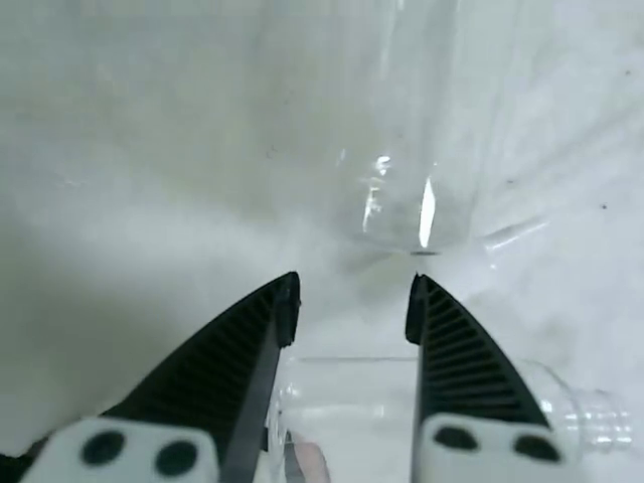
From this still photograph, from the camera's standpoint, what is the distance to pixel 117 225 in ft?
0.488

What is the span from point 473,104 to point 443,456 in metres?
0.098

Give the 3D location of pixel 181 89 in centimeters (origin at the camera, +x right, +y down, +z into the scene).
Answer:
(-4.3, -4.4, 13.1)

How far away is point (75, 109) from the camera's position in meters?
0.134

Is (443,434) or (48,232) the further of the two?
(48,232)

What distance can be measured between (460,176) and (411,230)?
2.3 centimetres

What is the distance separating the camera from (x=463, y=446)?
0.243ft

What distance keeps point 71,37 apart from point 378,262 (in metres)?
0.112

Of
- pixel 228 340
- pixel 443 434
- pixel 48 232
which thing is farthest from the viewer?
pixel 48 232

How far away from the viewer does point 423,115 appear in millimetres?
133

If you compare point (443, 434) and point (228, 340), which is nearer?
point (443, 434)

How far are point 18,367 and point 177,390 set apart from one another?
0.409 ft

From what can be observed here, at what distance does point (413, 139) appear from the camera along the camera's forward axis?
136 mm

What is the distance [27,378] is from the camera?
0.176m

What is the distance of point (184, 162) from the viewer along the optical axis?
0.459ft

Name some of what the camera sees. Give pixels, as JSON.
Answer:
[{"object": "uncapped clear bottle", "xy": [443, 121]}]

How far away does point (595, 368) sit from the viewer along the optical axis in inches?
6.71

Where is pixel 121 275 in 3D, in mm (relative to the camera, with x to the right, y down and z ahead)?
(-72, 11, 156)
